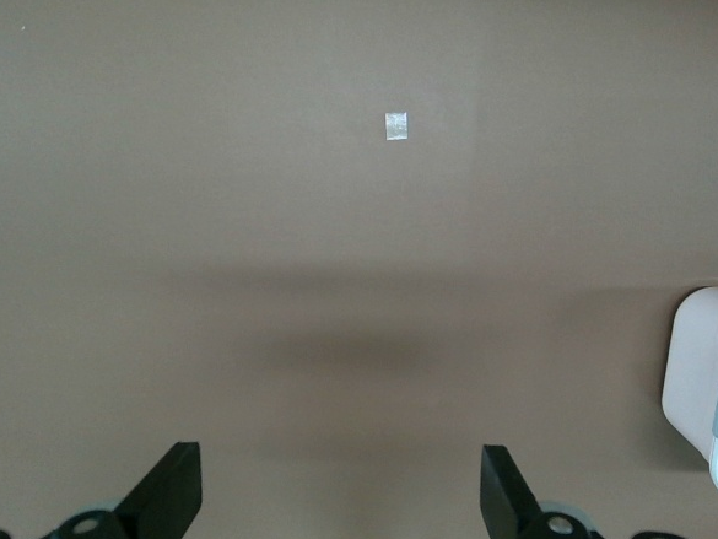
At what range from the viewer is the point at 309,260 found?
22.74 inches

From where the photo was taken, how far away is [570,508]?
0.641 m

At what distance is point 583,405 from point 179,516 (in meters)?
0.601

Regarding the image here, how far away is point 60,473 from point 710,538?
2.974 ft

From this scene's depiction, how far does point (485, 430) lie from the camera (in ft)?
2.042

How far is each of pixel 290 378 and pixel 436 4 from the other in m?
0.472

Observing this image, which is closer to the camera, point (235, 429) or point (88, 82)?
point (88, 82)

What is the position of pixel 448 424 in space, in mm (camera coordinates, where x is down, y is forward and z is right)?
(204, 621, 118)

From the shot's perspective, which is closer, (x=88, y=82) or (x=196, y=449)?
(x=196, y=449)

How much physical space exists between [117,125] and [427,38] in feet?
1.193

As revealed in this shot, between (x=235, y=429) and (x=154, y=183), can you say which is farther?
(x=235, y=429)

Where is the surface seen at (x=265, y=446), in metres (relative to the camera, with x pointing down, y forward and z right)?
(0.234, 0.629, -0.123)

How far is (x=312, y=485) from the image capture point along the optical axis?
0.641 m

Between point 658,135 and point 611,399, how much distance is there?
1.104 feet

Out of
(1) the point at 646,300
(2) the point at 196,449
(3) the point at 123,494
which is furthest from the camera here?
(3) the point at 123,494

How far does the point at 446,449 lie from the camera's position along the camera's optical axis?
0.629 m

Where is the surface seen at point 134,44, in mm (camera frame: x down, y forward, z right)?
(-247, 530, -247)

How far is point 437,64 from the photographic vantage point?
53.1cm

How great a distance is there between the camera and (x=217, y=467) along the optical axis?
2.086 feet

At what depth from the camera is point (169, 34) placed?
527mm

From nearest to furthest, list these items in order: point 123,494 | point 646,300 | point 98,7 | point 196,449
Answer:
point 196,449 < point 98,7 < point 646,300 < point 123,494

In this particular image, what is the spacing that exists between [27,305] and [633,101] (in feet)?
2.507

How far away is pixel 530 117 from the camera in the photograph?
54.2 centimetres
